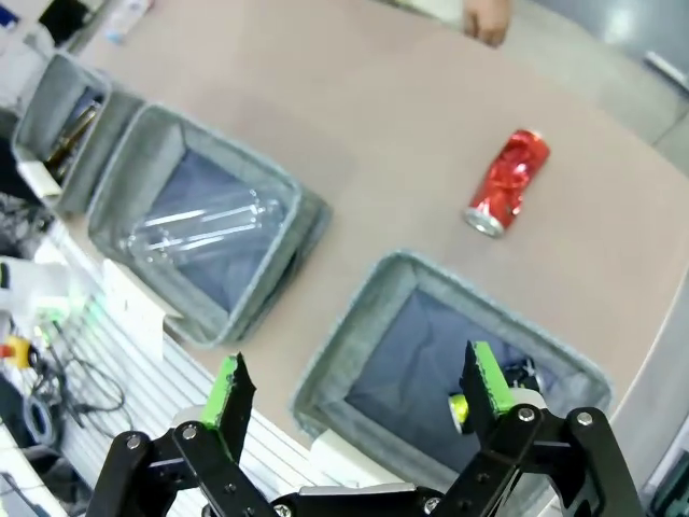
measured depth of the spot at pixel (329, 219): 49 cm
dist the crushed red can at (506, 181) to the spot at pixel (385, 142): 16 cm
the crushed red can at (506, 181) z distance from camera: 41 cm
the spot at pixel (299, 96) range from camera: 52 cm
